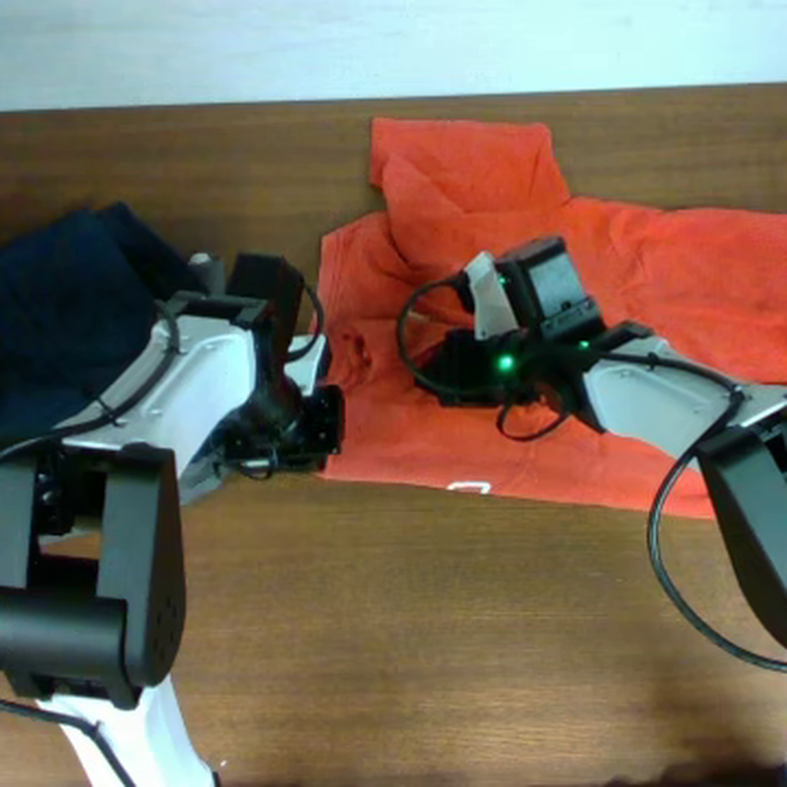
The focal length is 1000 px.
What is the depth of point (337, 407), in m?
0.853
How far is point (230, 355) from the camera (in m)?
0.648
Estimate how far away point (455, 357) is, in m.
0.842
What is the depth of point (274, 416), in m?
0.789
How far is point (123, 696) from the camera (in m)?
0.516
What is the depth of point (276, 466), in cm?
85.2
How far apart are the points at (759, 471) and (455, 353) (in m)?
0.367
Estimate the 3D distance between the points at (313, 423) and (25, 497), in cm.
36.6
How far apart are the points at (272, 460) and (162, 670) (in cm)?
33.1
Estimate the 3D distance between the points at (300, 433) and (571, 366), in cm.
24.8
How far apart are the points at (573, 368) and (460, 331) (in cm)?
15.9
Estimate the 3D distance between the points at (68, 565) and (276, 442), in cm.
31.1
